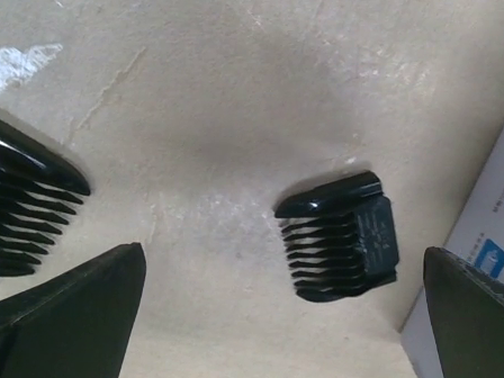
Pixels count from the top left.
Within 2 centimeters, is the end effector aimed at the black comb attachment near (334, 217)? no
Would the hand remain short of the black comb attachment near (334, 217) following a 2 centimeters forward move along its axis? yes
